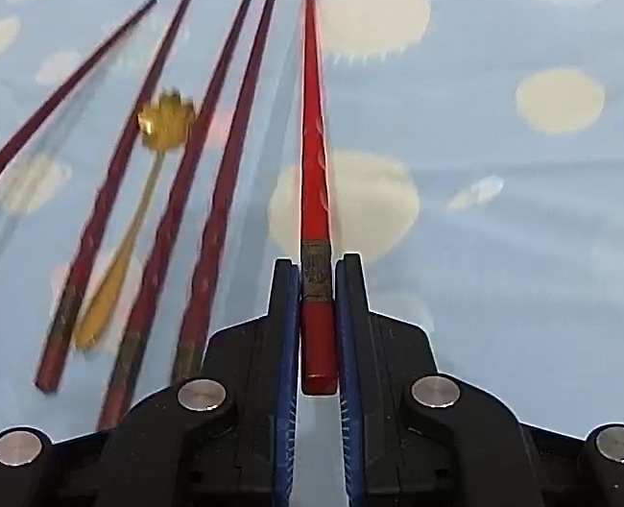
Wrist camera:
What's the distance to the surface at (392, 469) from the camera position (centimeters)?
7.2 centimeters
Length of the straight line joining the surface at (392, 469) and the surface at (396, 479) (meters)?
0.002 meters
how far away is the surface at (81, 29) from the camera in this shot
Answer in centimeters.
32.0 centimeters
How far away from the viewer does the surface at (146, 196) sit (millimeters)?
233 millimeters
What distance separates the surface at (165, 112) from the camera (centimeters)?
24.4 centimeters
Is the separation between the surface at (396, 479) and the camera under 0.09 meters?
yes
